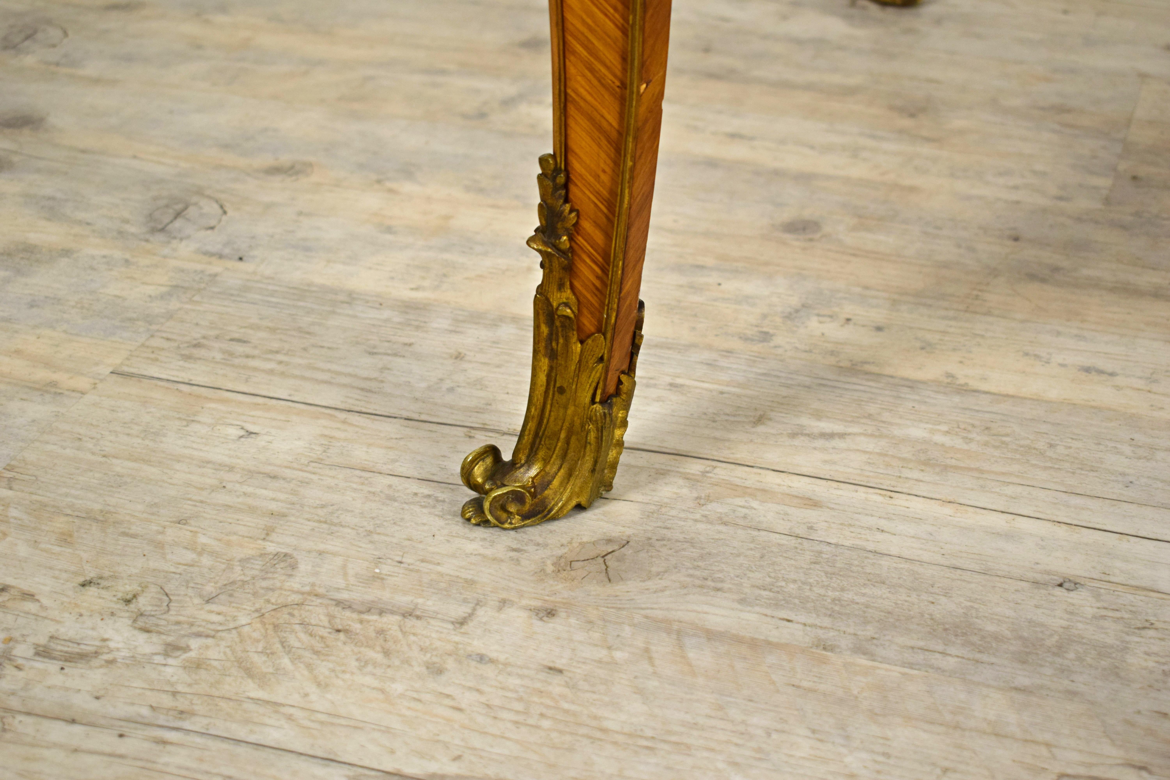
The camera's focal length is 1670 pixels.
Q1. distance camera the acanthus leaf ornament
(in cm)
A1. 62

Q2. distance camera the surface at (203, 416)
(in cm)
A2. 69

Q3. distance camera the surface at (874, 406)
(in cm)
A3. 71

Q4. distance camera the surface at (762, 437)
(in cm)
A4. 69

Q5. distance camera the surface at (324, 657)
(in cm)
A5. 59

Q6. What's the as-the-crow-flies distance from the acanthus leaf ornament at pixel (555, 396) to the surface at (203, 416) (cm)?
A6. 16

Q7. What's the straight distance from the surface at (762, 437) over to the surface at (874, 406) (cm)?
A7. 5

